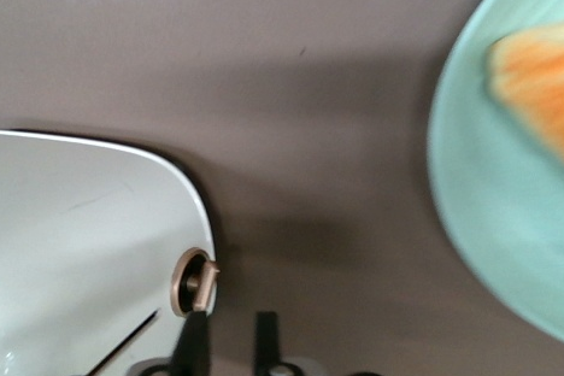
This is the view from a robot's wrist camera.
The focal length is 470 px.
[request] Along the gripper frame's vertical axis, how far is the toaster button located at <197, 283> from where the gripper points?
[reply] 2.4cm down
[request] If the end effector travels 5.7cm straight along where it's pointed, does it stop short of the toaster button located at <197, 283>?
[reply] Yes
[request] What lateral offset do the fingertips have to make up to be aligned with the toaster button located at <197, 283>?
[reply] 2.9cm to the left
